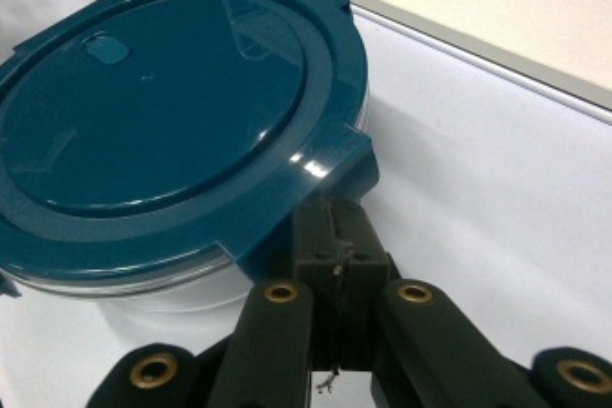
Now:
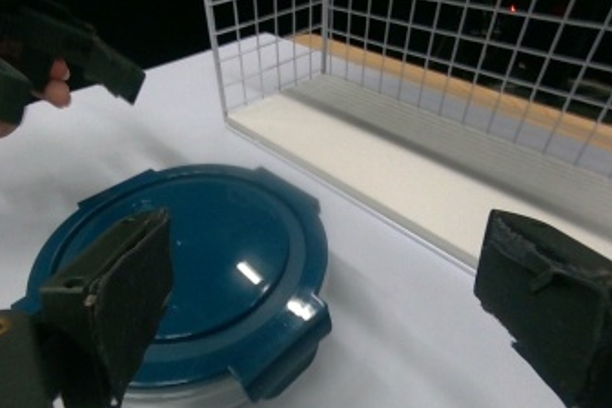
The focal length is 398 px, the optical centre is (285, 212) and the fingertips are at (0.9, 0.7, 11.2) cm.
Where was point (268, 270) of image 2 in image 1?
[277, 99]
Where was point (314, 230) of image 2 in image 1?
[343, 38]
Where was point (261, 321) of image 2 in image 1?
[267, 171]
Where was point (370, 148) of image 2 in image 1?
out of view
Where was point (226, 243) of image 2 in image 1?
[214, 70]
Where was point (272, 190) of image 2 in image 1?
out of view
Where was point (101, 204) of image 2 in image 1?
[41, 46]
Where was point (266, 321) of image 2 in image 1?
[274, 170]
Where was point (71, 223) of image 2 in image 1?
[3, 72]
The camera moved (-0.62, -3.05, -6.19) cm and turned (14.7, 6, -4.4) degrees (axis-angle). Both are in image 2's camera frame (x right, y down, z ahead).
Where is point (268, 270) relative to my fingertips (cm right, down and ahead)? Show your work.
Match in image 1: (277, 99)
Lens distortion: small
Without the rotation = (277, 99) rotated by (-14.7, -6, 4.4) degrees = (241, 202)
Disparity in y = 202 - 270 = -68 px
Pixels from centre = 202 - 212 = -10 px
Depth = (focal length * move down - pixels from centre * move ahead) / disparity = (398 * (-3.05) - (-10) * (-6.19)) / (-68) = (-1213.9 - 61.9) / (-68) = -1275.8 / (-68) = 18.8 cm
Right of the camera = (x - centre x) * depth / focal length = (268 - 285) * 18.8 / 398 = -0.8 cm
Down from the camera = (y - centre y) * depth / focal length = (270 - 212) * 18.8 / 398 = 2.7 cm
Offset = (right, down, depth) - fingertips = (-0.8, 2.7, 18.8) - (0.9, 0.7, 11.2) = (-1.7, 2.0, 7.6) cm
Is that point where the fingertips would close? no
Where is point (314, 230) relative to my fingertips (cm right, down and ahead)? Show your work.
Match in image 1: (343, 38)
Lens distortion: small
Without the rotation = (343, 38) rotated by (-14.7, -6, 4.4) degrees = (306, 154)
Disparity in y = 154 - 230 = -76 px
Pixels from centre = 154 - 212 = -58 px
Depth = (focal length * move down - pixels from centre * move ahead) / disparity = (398 * (-3.05) - (-58) * (-6.19)) / (-76) = (-1213.9 - 359.02) / (-76) = -1572.92 / (-76) = 20.7 cm
Right of the camera = (x - centre x) * depth / focal length = (314 - 285) * 20.7 / 398 = 1.5 cm
Down from the camera = (y - centre y) * depth / focal length = (230 - 212) * 20.7 / 398 = 0.9 cm
Offset = (right, down, depth) - fingertips = (1.5, 0.9, 20.7) - (0.9, 0.7, 11.2) = (0.6, 0.2, 9.5) cm
Is that point where the fingertips would close? no
